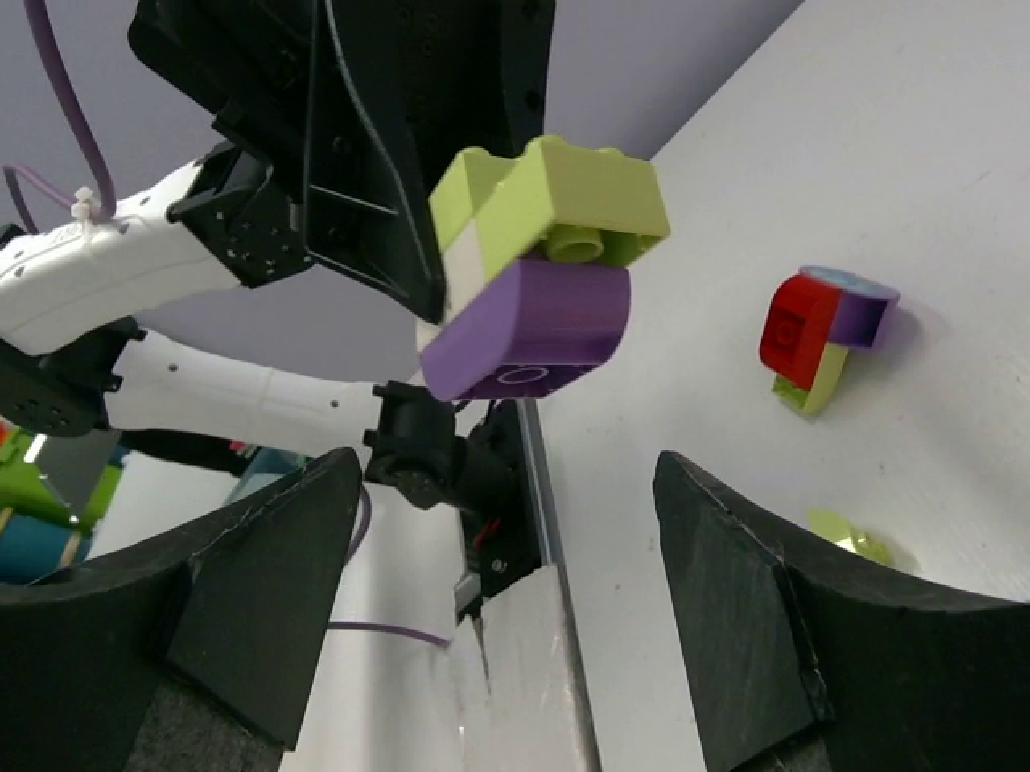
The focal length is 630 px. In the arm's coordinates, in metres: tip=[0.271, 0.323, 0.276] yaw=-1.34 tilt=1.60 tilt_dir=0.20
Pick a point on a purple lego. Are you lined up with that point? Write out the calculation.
Purple lego: at (544, 322)
Spot straight below the gripper: (942, 688)
Error right in the image ≈ 0.025 m, after correcting for the viewing angle (in raw pixels, the point is left of the landing spot)
Error up in the image ≈ 0.020 m
Image right, in the arm's axes = (cos(yaw), sin(yaw)) = (cos(-1.34), sin(-1.34)) = (0.229, -0.973)
Image up, in the arm's axes = (-sin(yaw), cos(yaw)) = (0.973, 0.229)
Move = error right × image right + error up × image up = 0.025 × (0.229, -0.973) + 0.020 × (0.973, 0.229) = (0.025, -0.020) m
New position = tip + move = (0.271, 0.323) + (0.025, -0.020) = (0.296, 0.303) m
Length of the move = √(0.025² + (-0.020)²) = 0.032 m
Lined up (within 0.02 m)? 0.032 ≥ 0.02, so no
